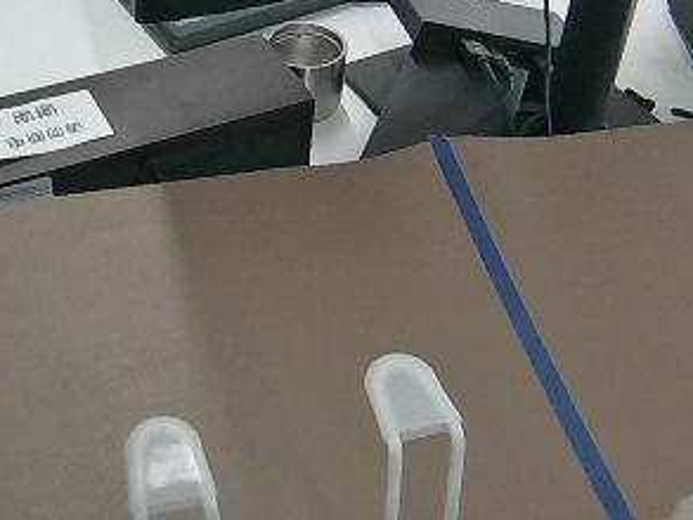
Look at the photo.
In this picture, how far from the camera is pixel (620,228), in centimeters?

Roughly 57 cm

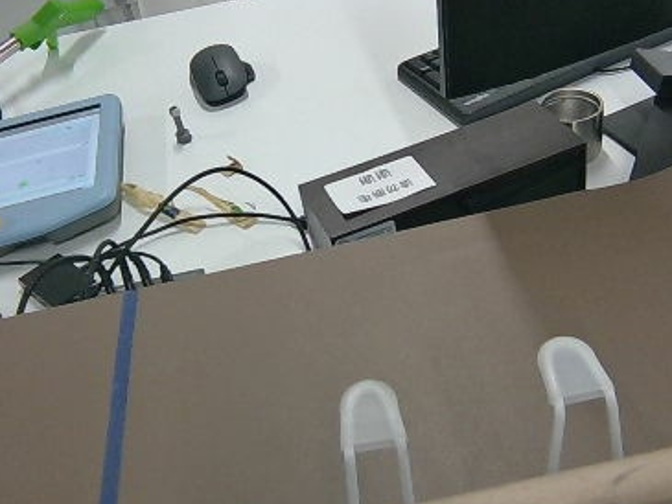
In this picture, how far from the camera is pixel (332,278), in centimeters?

Roughly 56 cm

